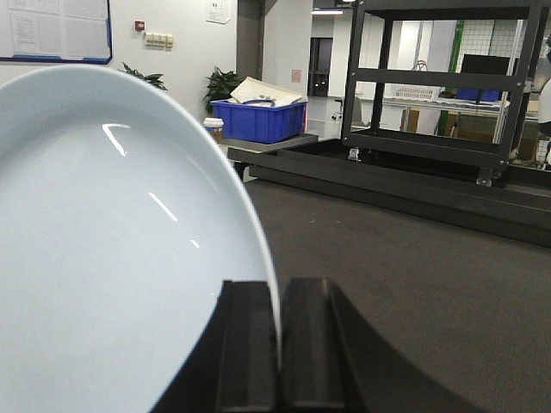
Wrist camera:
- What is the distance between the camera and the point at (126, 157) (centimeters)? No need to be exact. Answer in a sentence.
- It's about 17cm away.
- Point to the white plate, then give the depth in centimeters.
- (113, 259), 16cm
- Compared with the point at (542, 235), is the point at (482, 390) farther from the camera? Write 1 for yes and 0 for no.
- 0
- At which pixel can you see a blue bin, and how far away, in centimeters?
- (259, 120), 185cm
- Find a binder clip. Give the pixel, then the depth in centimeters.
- No binder clip in view, so I can't say.
